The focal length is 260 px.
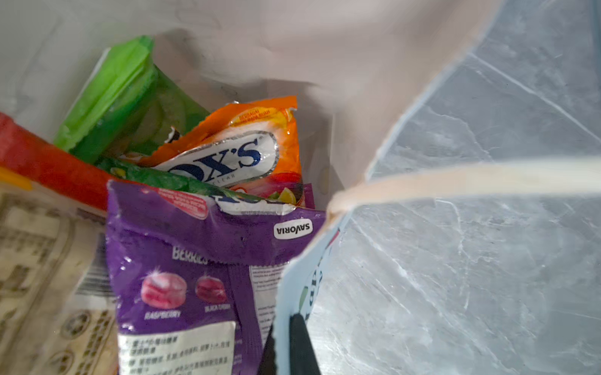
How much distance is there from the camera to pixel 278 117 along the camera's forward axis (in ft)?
0.510

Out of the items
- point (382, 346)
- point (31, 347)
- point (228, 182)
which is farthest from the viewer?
point (382, 346)

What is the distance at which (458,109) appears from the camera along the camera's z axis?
0.359m

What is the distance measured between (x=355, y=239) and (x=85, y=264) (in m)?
0.288

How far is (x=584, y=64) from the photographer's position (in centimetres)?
37.1

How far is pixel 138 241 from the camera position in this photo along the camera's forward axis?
8.5cm

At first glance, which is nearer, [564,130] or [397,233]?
[397,233]

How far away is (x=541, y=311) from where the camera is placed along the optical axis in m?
0.324

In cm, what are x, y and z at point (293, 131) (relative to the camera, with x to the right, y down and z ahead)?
(-0.5, -3.3, 16.0)

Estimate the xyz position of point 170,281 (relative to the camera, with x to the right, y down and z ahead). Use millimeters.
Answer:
(-47, 32, 90)

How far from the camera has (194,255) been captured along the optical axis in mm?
99

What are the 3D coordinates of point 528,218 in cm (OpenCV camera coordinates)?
(28.6, 3.6, 33.9)

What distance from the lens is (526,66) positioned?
370 millimetres

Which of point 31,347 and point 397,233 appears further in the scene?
point 397,233

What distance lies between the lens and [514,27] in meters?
0.378

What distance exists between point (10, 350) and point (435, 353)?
0.371m

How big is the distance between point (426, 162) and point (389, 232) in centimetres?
10.1

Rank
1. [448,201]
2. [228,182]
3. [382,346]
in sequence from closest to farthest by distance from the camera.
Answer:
[228,182]
[382,346]
[448,201]

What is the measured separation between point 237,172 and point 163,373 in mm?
103

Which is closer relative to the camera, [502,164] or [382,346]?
[382,346]

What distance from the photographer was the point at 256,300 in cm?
11.6

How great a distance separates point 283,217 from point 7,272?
10.3cm

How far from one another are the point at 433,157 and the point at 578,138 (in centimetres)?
19.0
